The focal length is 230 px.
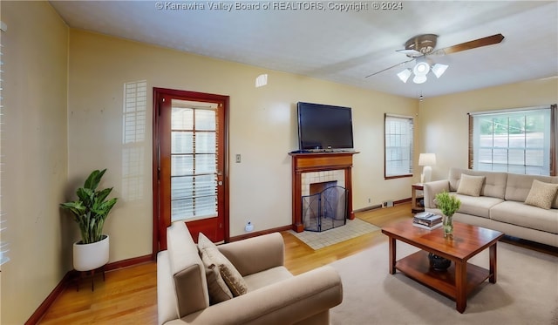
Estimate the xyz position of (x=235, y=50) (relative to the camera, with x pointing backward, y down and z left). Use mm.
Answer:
(-2904, -1417, 544)

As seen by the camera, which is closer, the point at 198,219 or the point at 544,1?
the point at 544,1

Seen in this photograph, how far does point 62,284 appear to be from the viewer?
2.25m

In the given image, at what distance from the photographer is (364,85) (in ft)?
15.0

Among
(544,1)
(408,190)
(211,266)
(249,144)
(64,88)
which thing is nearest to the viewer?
(211,266)

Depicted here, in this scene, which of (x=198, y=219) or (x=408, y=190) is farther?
(x=408, y=190)

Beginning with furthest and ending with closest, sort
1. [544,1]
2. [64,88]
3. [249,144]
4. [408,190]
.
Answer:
[408,190] > [249,144] > [64,88] > [544,1]

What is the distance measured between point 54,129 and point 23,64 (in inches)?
25.3

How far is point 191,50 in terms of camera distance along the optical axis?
9.55 ft

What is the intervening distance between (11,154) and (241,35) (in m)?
2.17

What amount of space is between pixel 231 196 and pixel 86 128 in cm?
183

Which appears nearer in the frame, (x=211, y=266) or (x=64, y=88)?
(x=211, y=266)

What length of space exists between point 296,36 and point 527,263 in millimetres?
3718

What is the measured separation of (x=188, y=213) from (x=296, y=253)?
1.52m

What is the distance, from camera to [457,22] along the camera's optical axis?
7.36 ft

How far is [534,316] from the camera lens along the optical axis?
1.84 meters

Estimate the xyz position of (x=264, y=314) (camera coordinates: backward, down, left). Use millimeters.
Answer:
(-1106, 728, 69)

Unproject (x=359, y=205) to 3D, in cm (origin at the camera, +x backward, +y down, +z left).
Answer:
(-482, 89, -168)

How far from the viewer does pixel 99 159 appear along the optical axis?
2.53 metres

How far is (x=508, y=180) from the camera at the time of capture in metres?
3.73

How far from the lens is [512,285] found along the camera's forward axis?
2258mm

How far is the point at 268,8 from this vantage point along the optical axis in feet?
6.75

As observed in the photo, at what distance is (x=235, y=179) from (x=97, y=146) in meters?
1.65
